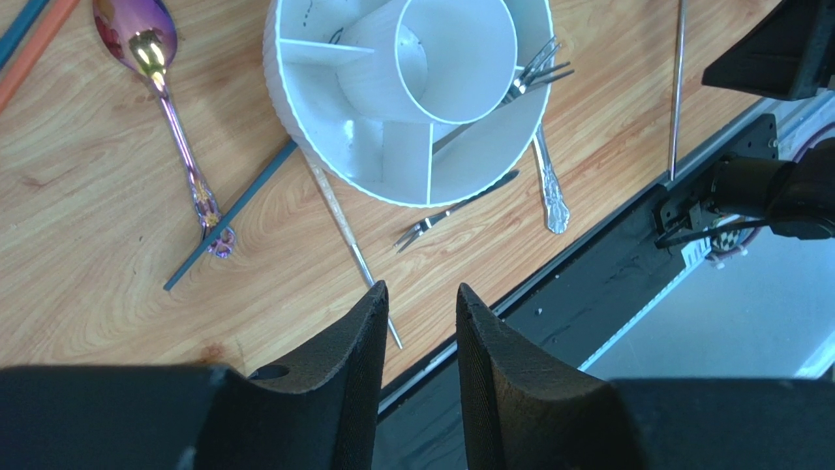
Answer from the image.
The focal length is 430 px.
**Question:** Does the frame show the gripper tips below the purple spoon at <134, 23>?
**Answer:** Yes.

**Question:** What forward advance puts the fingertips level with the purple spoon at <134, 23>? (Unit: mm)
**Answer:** Approximately 147 mm.

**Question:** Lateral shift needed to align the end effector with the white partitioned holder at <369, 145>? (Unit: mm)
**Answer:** Left: 35 mm.

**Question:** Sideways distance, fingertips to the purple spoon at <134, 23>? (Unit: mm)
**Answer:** Left: 153 mm.

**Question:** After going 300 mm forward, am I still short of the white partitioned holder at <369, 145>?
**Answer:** No.

